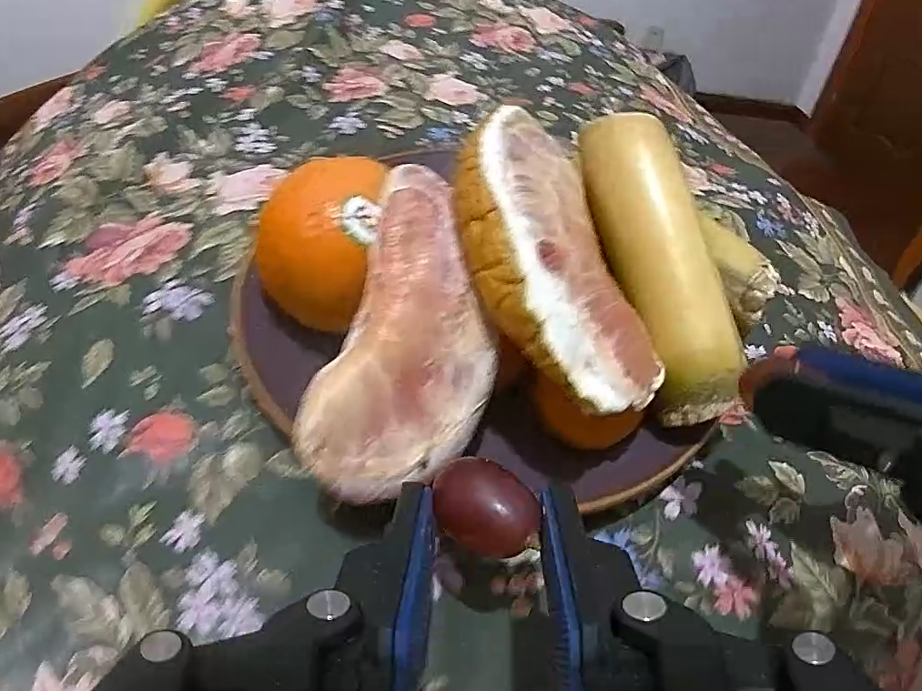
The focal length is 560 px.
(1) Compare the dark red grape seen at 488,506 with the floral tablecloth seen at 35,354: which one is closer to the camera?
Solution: Should be the dark red grape.
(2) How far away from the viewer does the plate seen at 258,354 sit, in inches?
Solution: 7.0 in, roughly.
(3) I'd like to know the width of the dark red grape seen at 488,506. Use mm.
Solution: Best guess: 24 mm.
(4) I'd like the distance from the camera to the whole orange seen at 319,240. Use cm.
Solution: Around 16.4 cm.
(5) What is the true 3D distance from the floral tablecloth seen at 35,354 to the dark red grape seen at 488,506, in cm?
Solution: About 18.0 cm apart.
